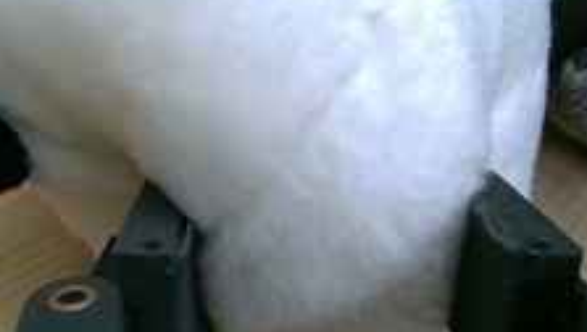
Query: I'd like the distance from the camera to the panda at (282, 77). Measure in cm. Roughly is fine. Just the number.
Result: 7
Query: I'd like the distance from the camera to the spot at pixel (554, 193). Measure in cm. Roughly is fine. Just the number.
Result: 23
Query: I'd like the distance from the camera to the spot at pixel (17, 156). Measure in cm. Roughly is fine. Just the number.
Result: 10
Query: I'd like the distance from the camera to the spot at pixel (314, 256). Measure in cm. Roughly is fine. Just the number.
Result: 8
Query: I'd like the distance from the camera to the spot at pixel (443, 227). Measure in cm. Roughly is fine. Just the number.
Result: 8
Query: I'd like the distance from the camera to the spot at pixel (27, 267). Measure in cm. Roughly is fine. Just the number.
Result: 14
